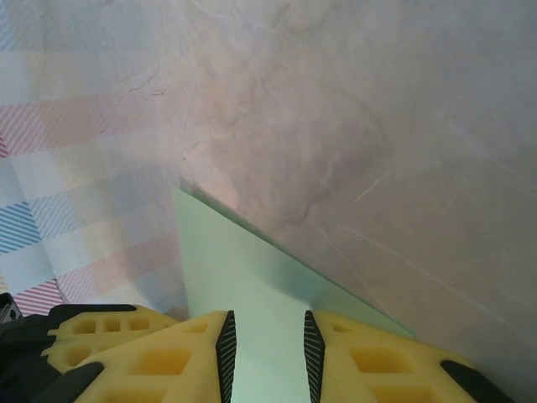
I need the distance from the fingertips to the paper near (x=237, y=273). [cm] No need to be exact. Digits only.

3

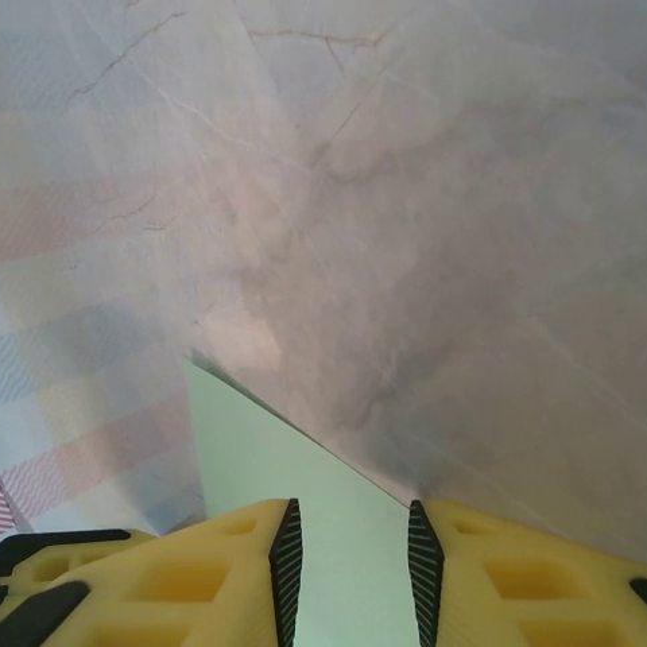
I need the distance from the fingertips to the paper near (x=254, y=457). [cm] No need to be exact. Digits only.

5

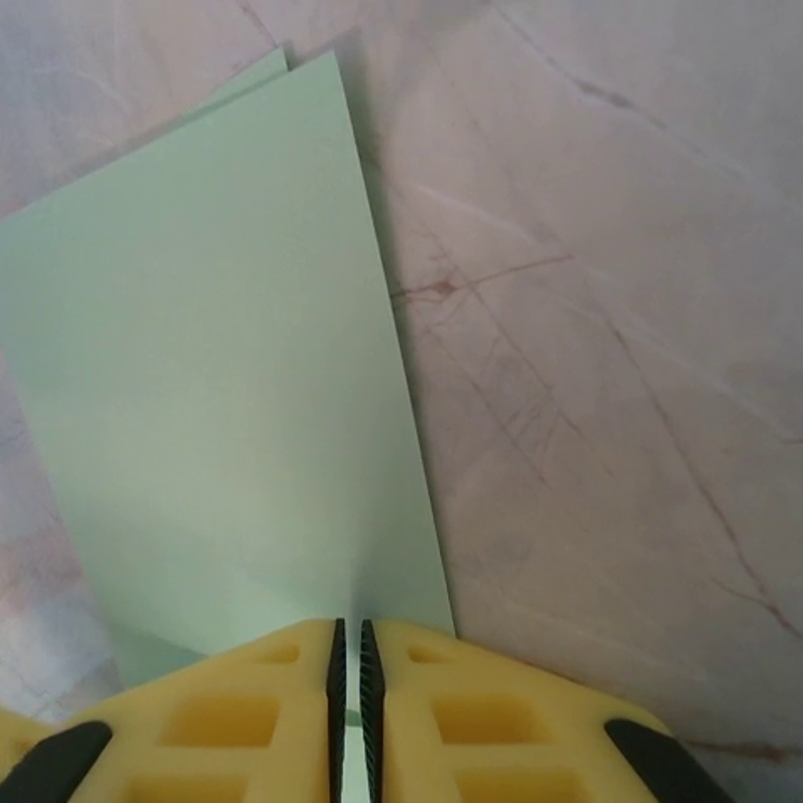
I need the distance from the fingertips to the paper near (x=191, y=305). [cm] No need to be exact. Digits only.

6

